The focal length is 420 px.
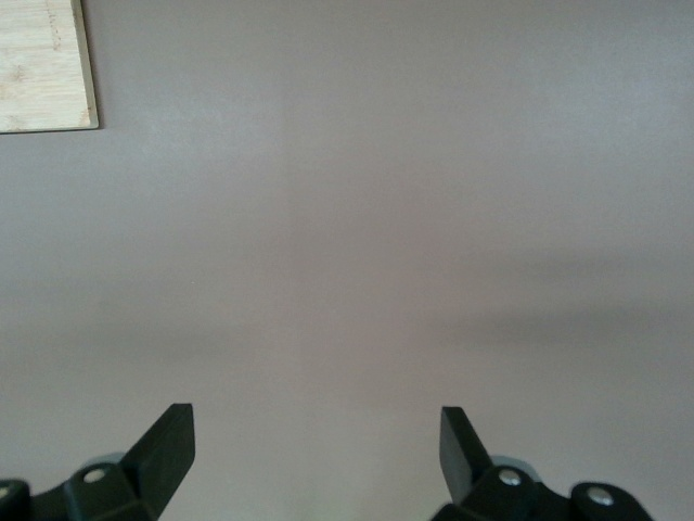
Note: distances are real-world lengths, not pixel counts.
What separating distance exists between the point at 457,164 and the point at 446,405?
0.32 m

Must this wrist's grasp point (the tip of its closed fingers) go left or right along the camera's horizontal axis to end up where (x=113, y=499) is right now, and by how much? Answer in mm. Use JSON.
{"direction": "left", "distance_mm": 46}

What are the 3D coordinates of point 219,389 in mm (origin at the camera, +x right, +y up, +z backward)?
(-185, -180, -594)

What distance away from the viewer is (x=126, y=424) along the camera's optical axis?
2.021ft

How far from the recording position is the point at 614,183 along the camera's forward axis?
19.77 inches

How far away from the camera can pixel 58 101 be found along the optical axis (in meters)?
0.52

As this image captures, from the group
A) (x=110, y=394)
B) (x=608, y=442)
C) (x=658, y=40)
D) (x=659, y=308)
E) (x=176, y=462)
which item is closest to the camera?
(x=176, y=462)

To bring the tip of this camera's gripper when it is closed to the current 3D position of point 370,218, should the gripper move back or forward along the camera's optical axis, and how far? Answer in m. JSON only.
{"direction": "forward", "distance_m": 0.367}

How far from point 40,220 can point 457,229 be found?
0.55m

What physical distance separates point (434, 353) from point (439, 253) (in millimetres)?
136

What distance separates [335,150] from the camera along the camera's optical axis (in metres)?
0.52

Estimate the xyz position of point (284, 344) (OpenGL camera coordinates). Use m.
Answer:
(-0.089, -0.112, -0.573)

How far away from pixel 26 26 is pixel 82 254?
0.28m

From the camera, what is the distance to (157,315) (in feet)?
1.90

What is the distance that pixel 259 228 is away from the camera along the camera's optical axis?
0.54 meters

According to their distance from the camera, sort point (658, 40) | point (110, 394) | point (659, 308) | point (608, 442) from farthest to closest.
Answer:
point (110, 394) → point (608, 442) → point (659, 308) → point (658, 40)

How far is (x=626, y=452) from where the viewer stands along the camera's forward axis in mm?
570

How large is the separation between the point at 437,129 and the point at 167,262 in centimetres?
38.9

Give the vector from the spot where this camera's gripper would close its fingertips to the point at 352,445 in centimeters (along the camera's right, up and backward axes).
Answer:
(1.5, -20.2, -43.3)

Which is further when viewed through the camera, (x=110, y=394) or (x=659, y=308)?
(x=110, y=394)

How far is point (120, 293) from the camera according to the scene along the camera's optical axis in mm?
575

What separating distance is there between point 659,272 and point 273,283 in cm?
49.0

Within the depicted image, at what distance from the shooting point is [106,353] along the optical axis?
1.949ft

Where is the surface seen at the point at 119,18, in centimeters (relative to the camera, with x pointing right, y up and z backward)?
(-27.8, 29.4, -50.3)

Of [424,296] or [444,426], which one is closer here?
[444,426]

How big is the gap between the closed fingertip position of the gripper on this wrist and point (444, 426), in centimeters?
4.9
